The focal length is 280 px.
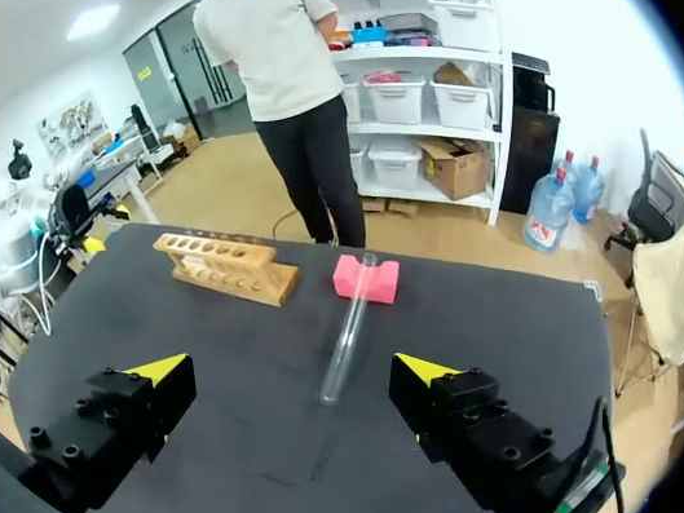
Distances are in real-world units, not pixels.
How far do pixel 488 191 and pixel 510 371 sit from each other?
150.8 cm

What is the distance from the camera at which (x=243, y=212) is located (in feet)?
6.507

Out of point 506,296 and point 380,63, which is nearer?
point 506,296

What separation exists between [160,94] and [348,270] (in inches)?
197.68

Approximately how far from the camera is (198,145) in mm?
3458

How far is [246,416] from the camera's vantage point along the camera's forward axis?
26.4 centimetres

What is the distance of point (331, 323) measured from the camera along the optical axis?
0.348 m

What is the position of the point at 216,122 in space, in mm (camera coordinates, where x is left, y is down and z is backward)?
(1840, -2094, -3498)

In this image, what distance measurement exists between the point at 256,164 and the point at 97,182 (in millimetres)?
1596

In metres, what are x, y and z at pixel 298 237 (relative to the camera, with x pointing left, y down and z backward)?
(0.270, -0.121, -1.674)

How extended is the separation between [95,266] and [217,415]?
60.8 centimetres

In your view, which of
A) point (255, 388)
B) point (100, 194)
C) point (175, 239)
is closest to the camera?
point (255, 388)

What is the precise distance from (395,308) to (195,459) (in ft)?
1.048

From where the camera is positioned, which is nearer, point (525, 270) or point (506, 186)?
point (525, 270)

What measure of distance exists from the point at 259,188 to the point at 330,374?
7.089 feet

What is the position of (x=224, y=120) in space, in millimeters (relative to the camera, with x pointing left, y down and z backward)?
(1687, -2067, -3458)

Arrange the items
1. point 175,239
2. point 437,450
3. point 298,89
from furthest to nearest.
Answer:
point 298,89 > point 175,239 > point 437,450

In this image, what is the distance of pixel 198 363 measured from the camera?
0.318m

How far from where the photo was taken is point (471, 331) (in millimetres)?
311

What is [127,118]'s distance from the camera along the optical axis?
127.21 inches

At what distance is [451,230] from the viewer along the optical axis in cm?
151.3

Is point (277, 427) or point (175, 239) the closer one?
point (277, 427)

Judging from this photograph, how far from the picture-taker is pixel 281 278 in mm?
396
